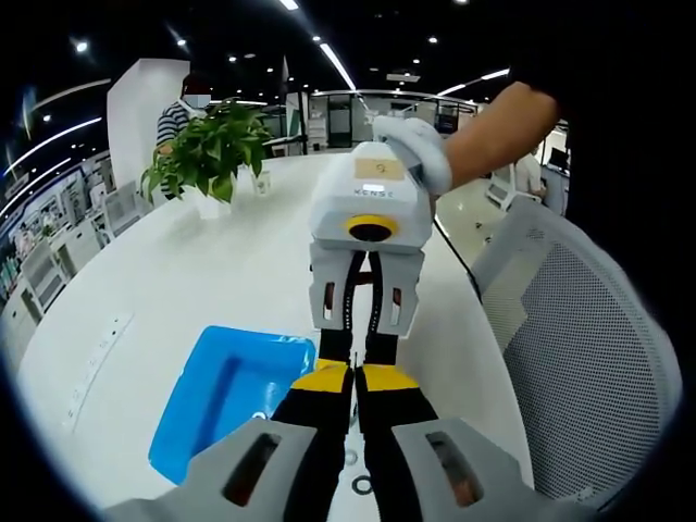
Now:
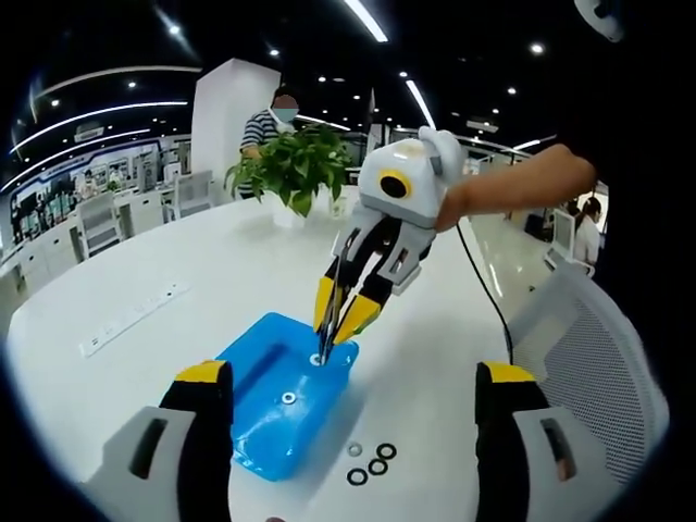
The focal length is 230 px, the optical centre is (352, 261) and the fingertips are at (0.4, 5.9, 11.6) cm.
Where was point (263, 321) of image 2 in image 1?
[204, 339]
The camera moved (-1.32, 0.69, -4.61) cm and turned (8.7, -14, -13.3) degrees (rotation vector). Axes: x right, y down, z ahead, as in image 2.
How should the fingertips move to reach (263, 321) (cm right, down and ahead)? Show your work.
In image 1: (204, 339)
Lens distortion: too large to triangulate
Estimated depth: about 25.3 cm
Right of the camera: about -10.6 cm
Down from the camera: about 7.1 cm
Offset = (right, down, depth) - fingertips = (-10.6, 7.1, 25.3) - (0.4, 5.9, 11.6) = (-11.0, 1.2, 13.7) cm
Is that point where the fingertips would close? no
